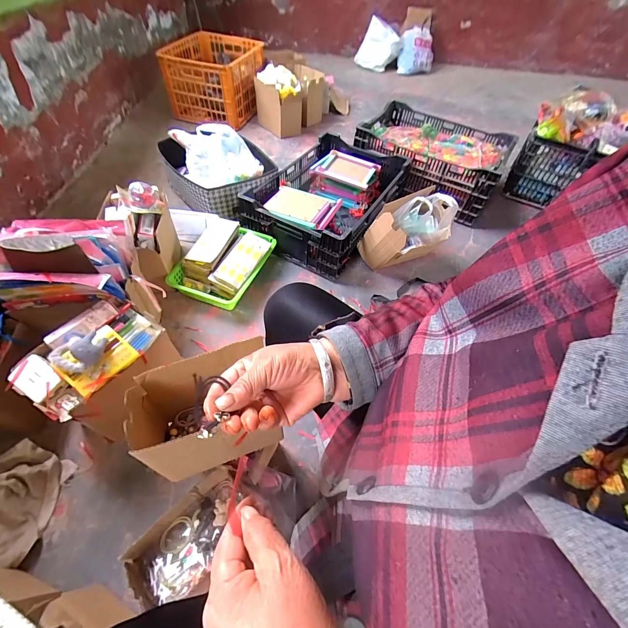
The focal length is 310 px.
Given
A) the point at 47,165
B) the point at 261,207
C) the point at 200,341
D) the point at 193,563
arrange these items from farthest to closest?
1. the point at 47,165
2. the point at 261,207
3. the point at 200,341
4. the point at 193,563

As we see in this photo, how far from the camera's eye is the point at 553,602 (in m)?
0.12

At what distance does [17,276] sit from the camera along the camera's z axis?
58.8 centimetres

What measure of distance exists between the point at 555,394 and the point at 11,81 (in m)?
1.80

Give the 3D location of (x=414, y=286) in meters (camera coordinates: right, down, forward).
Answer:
(0.347, -0.094, 1.064)

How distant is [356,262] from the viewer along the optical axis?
112.2cm

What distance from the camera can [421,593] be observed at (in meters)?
0.16

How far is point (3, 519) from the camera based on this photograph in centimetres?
59.3

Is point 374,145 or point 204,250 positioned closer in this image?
point 204,250

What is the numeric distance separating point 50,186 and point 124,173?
290 mm

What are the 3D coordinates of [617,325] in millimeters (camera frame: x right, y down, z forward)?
(123, 5, 124)

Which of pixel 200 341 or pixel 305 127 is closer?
pixel 200 341

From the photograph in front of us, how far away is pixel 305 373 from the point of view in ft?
0.94

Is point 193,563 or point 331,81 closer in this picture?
point 193,563

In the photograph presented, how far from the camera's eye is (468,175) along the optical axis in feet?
3.92

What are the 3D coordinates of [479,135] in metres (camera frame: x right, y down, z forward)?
(0.733, -0.791, 1.362)

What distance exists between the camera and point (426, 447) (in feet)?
0.65

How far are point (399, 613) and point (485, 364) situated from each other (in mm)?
143

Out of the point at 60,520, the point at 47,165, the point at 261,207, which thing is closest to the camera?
the point at 60,520

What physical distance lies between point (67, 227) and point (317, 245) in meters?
0.65

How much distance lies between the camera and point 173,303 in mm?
987

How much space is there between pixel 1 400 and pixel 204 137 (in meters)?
1.04

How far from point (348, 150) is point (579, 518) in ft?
4.73
